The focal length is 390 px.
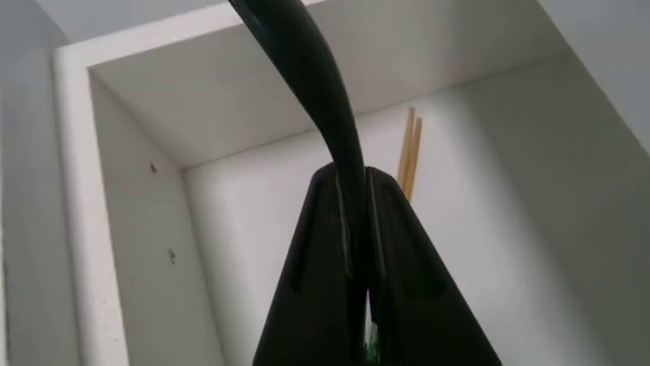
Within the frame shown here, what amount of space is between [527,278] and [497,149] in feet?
0.35

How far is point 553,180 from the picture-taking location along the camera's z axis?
1.027ft

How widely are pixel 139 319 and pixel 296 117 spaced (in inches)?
7.57

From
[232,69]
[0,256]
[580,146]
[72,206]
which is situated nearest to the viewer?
[0,256]

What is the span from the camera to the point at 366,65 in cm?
28.2

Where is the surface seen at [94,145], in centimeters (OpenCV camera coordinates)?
(-11.2, -1.8, 18.6)

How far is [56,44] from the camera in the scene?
0.21 m

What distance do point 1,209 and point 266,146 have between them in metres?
0.21

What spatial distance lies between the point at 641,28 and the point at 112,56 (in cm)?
23.4

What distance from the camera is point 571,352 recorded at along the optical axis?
0.865 ft

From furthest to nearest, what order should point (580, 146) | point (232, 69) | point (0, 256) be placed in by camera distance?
1. point (580, 146)
2. point (232, 69)
3. point (0, 256)

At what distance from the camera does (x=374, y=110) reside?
338 mm

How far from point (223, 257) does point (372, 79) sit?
0.18m

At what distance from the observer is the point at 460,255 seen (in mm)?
296

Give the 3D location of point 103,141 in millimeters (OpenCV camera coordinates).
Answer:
(-112, -21, 194)

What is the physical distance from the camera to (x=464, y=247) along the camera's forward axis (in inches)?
11.72

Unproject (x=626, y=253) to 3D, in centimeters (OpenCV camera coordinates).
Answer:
(22.5, 5.2, 28.5)

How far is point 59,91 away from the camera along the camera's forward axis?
193mm

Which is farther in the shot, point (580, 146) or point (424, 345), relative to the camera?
point (580, 146)

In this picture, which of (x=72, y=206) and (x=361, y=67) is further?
(x=361, y=67)

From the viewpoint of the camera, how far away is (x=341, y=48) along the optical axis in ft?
0.85

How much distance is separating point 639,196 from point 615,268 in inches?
2.52

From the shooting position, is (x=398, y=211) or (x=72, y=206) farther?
(x=72, y=206)
